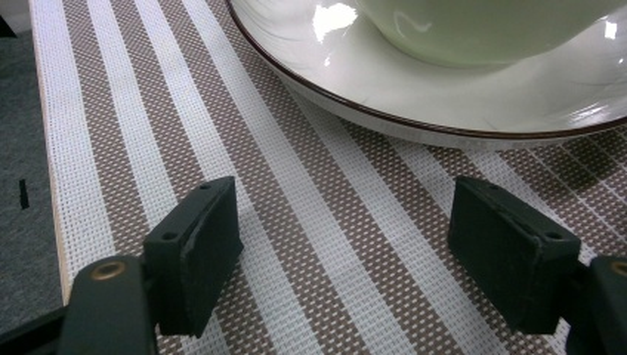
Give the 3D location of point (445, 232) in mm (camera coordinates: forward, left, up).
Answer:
(107, -44, -19)

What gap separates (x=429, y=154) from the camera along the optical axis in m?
0.12

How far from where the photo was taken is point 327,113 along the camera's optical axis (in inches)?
5.23

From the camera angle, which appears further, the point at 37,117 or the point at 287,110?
the point at 37,117

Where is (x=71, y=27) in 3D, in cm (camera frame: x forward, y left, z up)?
(16.1, 12.3, 7.6)

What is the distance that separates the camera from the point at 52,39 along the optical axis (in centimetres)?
15.6

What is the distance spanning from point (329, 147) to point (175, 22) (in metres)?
0.11

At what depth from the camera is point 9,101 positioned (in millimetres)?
1035

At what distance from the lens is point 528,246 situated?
0.06m

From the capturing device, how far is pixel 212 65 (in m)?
0.15

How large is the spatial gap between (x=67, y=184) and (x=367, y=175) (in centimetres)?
11.0

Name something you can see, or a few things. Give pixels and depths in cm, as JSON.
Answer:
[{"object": "saucer", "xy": [413, 111], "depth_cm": 13.3}, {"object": "striped mat", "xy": [296, 222], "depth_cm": 10.9}]

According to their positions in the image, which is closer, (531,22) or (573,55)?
(531,22)

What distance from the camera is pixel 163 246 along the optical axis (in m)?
0.06

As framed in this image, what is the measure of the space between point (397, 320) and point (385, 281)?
11mm

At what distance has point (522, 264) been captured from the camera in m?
0.07

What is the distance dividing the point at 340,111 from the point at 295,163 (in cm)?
3.0

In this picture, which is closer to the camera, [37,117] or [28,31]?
[37,117]
